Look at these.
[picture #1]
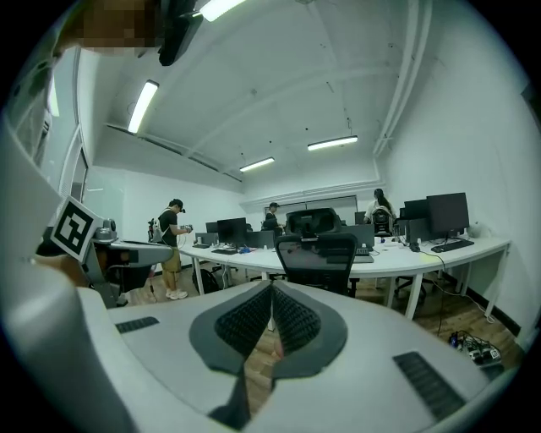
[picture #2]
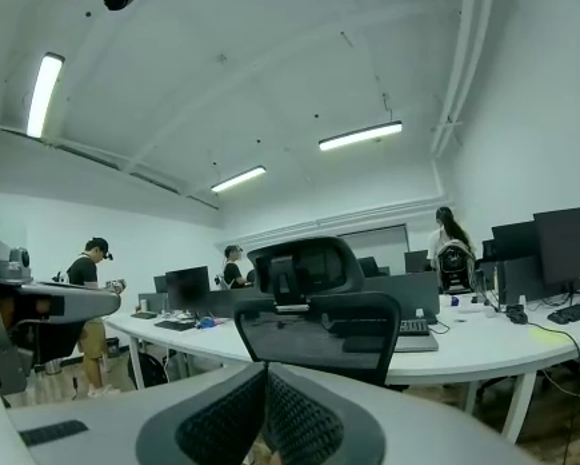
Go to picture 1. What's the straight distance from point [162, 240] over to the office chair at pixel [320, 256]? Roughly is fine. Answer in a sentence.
They're about 6 ft apart.
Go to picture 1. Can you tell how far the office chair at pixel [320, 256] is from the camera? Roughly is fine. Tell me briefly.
2 ft, roughly.
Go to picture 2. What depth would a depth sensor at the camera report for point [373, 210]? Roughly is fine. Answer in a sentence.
That's 13 ft.
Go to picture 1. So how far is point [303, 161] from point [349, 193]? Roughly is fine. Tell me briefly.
roughly 6 ft
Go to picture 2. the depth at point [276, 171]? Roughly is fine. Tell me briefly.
Around 15 ft.
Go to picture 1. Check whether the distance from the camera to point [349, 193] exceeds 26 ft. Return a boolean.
False
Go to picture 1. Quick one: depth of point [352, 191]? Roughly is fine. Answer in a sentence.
I'd estimate 12 ft.
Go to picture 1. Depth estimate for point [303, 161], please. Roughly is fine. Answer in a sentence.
Its depth is about 14 ft.
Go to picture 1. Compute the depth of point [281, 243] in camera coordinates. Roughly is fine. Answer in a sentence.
I'd say 3 ft.
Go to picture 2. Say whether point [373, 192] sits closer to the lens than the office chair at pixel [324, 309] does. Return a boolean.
False
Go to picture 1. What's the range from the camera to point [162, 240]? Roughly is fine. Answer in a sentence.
The camera is 5 ft from point [162, 240].
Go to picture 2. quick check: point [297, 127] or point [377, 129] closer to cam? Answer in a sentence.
Point [377, 129] is closer.
